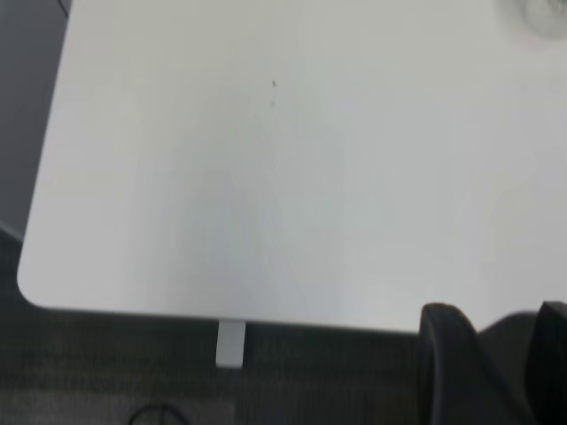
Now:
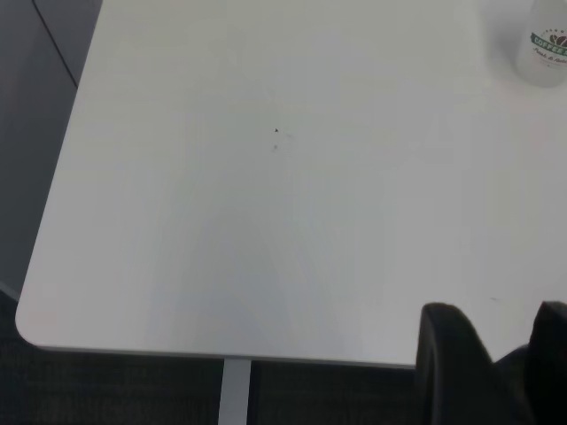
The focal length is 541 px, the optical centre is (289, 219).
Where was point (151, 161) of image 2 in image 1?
[144, 117]
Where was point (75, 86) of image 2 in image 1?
[66, 16]
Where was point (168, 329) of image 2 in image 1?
[166, 291]
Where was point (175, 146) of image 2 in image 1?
[169, 101]
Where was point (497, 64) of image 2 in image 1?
[506, 11]
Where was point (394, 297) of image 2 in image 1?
[389, 261]
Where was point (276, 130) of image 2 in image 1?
[274, 84]
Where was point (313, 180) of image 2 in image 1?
[310, 139]
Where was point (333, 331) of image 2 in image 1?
[328, 294]
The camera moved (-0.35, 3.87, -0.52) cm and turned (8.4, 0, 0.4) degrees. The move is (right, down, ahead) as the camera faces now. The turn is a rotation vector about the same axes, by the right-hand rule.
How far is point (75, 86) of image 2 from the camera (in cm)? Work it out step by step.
Match in image 1: (66, 16)
Lens distortion: small
With the camera's turn undone = (66, 16) rotated by (-8.4, 0, -0.4) degrees = (74, 104)
Disparity in y = 104 − 86 = 18 px
Pixels from centre = 104 − 219 = -115 px
Depth = (focal length × move down − pixels from centre × move ahead) ÷ disparity = (541 × 3.87 − (-115) × (-0.52)) ÷ 18 = (2093.67 − 59.8) ÷ 18 = 2033.87 ÷ 18 = 113.0 cm
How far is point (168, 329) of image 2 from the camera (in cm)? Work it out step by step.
Match in image 1: (166, 291)
Lens distortion: small
With the camera's turn undone = (166, 291) rotated by (-8.4, 0, -0.4) degrees = (163, 375)
Disparity in y = 375 − 329 = 46 px
Pixels from centre = 375 − 219 = 156 px
Depth = (focal length × move down − pixels from centre × move ahead) ÷ disparity = (541 × 3.87 − 156 × (-0.52)) ÷ 46 = (2093.67 − (-81.12)) ÷ 46 = 2174.79 ÷ 46 = 47.3 cm
